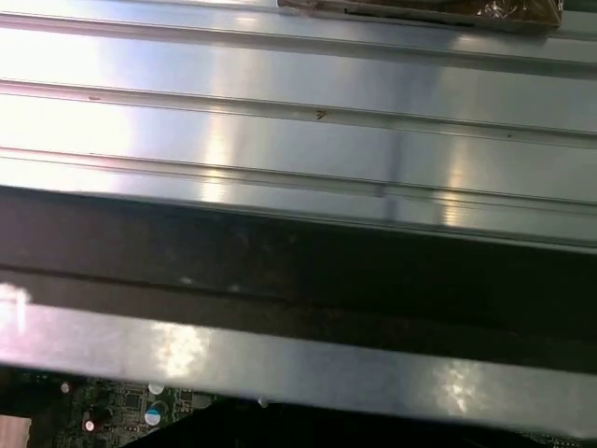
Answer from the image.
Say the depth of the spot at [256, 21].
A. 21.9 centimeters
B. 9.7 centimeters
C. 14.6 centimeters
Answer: A
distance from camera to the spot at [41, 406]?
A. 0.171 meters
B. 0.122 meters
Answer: A
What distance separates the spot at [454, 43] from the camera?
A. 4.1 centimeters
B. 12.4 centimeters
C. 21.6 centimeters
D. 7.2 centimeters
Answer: C
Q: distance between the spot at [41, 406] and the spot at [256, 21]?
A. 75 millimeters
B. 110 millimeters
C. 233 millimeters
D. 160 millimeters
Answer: C
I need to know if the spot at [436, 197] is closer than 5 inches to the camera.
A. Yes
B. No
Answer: B
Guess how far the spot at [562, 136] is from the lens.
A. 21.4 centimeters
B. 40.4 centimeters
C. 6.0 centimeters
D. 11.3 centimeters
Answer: A
